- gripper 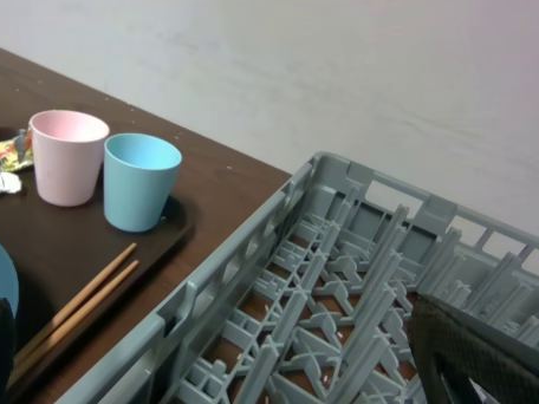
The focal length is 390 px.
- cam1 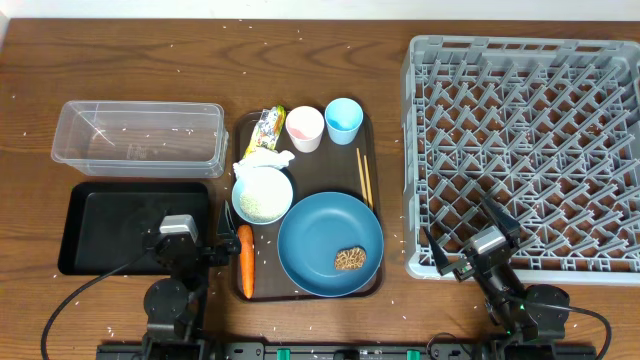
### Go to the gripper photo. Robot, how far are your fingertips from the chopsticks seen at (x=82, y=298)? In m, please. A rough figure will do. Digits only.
0.24

